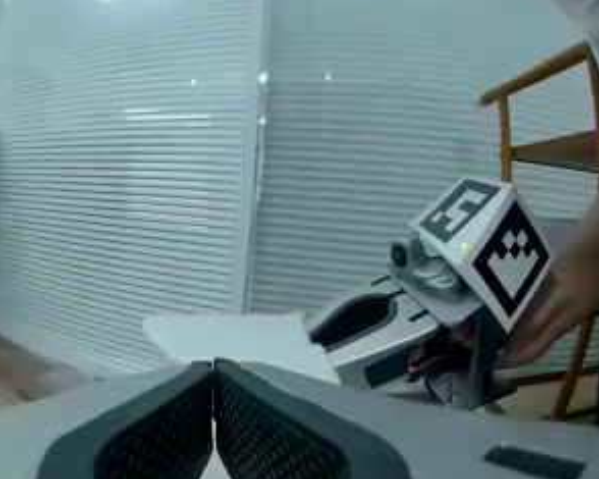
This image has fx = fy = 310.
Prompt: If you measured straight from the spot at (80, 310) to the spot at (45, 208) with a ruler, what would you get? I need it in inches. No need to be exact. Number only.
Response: 13

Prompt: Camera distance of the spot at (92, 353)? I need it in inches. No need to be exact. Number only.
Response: 28

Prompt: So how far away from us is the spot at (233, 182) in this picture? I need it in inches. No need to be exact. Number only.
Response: 27

